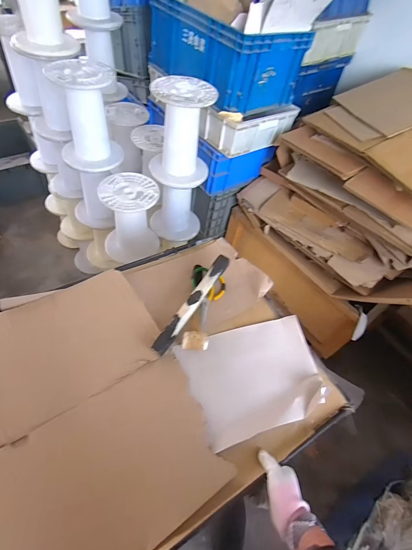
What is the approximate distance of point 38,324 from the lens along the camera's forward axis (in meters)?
0.716

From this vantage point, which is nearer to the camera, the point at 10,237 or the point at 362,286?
the point at 362,286

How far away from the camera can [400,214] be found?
1.017 meters

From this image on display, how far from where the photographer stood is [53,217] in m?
2.048

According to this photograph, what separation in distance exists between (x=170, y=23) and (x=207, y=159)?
53.6cm

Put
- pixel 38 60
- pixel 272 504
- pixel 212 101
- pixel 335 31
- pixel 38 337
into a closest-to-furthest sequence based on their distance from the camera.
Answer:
pixel 272 504 < pixel 38 337 < pixel 212 101 < pixel 38 60 < pixel 335 31

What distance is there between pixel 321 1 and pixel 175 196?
0.820m

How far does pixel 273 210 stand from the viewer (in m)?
1.429

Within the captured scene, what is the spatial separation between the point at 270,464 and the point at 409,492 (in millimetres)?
931

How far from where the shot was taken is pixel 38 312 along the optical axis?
731mm

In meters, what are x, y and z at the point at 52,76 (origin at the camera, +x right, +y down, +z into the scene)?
(-0.456, -0.588, 0.848)

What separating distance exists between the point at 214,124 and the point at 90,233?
0.807 metres

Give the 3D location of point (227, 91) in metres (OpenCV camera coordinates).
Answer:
(0.081, -0.683, 1.081)

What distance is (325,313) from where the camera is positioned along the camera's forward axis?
143.6 centimetres

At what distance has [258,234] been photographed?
1547mm

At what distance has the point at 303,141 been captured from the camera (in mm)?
1227

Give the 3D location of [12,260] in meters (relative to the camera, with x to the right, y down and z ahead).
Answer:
(-1.272, -0.093, 1.901)

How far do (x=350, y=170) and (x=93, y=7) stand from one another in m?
1.233

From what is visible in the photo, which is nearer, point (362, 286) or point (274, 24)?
point (274, 24)

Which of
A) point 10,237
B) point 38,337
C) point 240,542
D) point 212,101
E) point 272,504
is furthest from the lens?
point 10,237

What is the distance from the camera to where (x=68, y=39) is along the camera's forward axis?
39.86 inches

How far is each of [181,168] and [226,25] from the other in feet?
1.635

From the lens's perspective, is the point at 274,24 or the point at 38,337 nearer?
the point at 38,337
